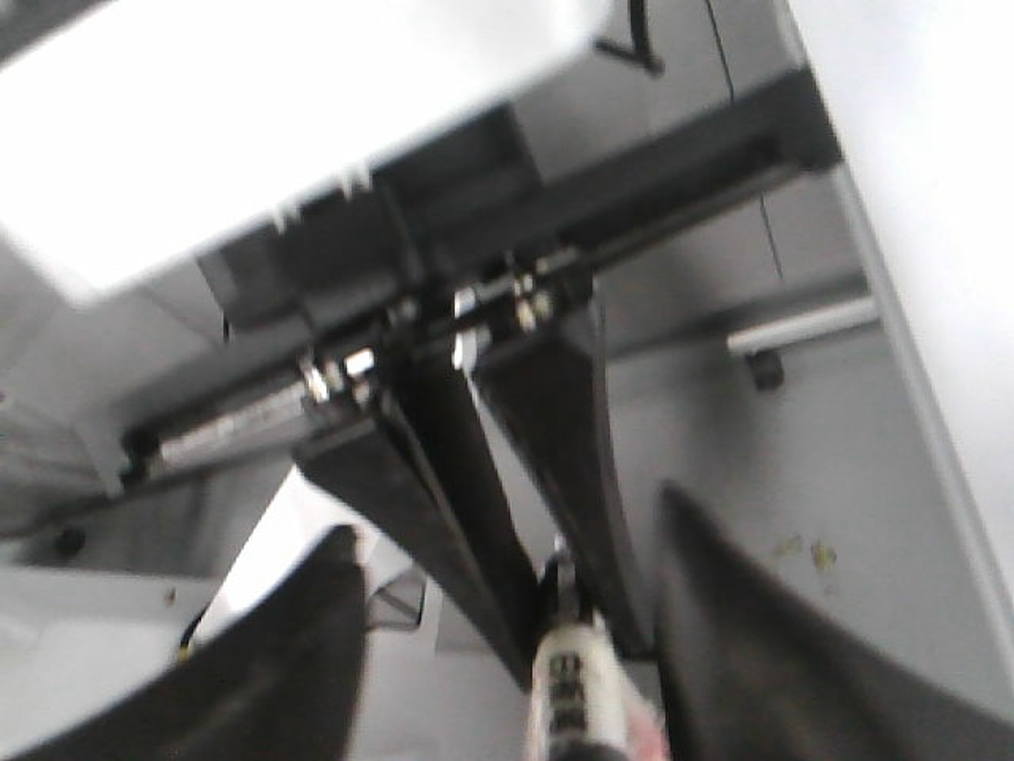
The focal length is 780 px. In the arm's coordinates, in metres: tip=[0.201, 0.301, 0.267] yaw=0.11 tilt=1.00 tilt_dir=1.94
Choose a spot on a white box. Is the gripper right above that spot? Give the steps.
White box: pixel (271, 111)
Spot straight below the gripper: (608, 648)
Offset right in the image ≈ -0.012 m
Offset up in the image ≈ 0.048 m
Image right, in the arm's axes = (cos(yaw), sin(yaw)) = (cos(0.11), sin(0.11)) = (0.994, 0.110)
Image up, in the arm's axes = (-sin(yaw), cos(yaw)) = (-0.110, 0.994)
Move = offset right × image right + offset up × image up = -0.012 × (0.994, 0.110) + 0.048 × (-0.110, 0.994) = (-0.017, 0.046) m
New position = tip + move = (0.201, 0.301) + (-0.017, 0.046) = (0.184, 0.347) m
Length of the move = √((-0.017)² + 0.046²) = 0.049 m
Lined up (within 0.02 m)? 0.049 ≥ 0.02, so no
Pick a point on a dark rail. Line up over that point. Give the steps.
Dark rail: pixel (634, 191)
Spot straight below the gripper: (608, 648)
Offset right in the image ≈ 0.027 m
Offset up in the image ≈ 0.060 m
Image right, in the arm's axes = (cos(yaw), sin(yaw)) = (cos(0.11), sin(0.11)) = (0.994, 0.110)
Image up, in the arm's axes = (-sin(yaw), cos(yaw)) = (-0.110, 0.994)
Move = offset right × image right + offset up × image up = 0.027 × (0.994, 0.110) + 0.060 × (-0.110, 0.994) = (0.020, 0.063) m
New position = tip + move = (0.201, 0.301) + (0.020, 0.063) = (0.221, 0.364) m
Length of the move = √(0.020² + 0.063²) = 0.066 m
Lined up before moving (within 0.02 m)? 0.066 ≥ 0.02, so no
